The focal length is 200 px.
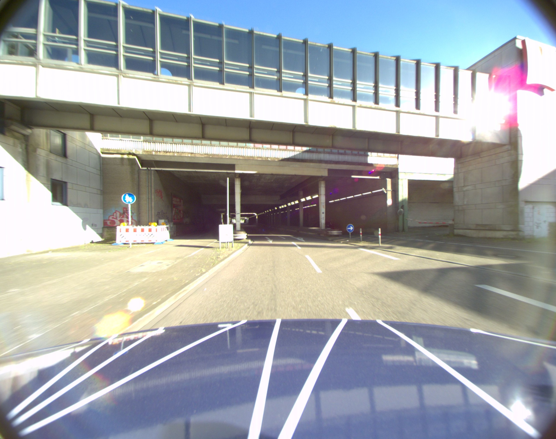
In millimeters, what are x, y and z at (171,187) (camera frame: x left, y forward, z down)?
(10082, 18382, -3207)

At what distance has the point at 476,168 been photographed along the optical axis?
12.6m

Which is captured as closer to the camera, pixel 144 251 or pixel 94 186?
pixel 144 251

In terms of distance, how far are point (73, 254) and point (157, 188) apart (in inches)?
291

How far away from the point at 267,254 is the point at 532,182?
15.4 metres

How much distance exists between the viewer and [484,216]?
40.3 feet

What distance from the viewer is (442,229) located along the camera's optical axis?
21.4m

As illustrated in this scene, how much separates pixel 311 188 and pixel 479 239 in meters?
18.5

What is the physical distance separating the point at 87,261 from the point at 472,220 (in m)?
20.8

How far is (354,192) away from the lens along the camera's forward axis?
2360 cm

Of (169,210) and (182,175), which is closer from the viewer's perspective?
(169,210)

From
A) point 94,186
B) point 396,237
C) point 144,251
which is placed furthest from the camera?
point 396,237

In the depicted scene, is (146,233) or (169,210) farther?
(169,210)

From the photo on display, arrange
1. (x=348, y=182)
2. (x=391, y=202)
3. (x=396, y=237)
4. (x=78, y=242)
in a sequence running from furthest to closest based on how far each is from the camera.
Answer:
1. (x=348, y=182)
2. (x=391, y=202)
3. (x=396, y=237)
4. (x=78, y=242)

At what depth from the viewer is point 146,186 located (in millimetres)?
14164

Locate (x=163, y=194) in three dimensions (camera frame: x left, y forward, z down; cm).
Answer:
(959, 1616, -228)

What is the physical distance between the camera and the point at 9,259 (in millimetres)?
7805

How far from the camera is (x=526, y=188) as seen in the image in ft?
35.8

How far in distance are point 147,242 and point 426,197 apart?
32314 mm

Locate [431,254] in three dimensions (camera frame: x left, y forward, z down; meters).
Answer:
(-6.71, 8.62, 1.43)

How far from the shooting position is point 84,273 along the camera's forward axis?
231 inches

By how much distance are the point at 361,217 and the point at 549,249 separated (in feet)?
45.3

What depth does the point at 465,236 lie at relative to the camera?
13301 mm
